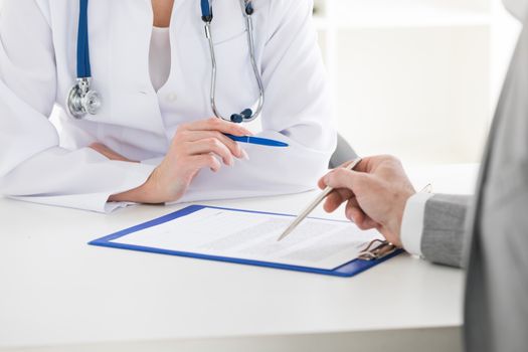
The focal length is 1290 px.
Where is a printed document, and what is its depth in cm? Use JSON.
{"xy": [255, 237], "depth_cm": 154.3}
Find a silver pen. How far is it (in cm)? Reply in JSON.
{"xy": [314, 204], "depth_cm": 152.9}
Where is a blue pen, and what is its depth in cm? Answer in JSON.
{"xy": [256, 141], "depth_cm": 175.6}
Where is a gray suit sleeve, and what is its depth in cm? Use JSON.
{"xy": [445, 228], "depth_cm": 141.9}
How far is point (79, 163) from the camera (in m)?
1.852
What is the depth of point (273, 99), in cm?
196.8
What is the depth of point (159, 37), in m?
1.982
